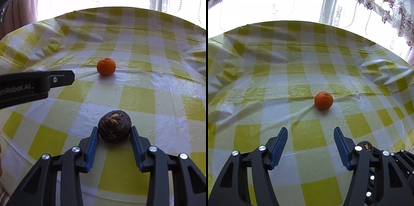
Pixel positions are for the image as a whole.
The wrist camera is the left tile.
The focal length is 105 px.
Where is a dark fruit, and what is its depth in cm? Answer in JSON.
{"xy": [114, 126], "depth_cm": 10.9}
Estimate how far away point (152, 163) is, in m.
0.06
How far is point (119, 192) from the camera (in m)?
0.08
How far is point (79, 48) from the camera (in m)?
0.33
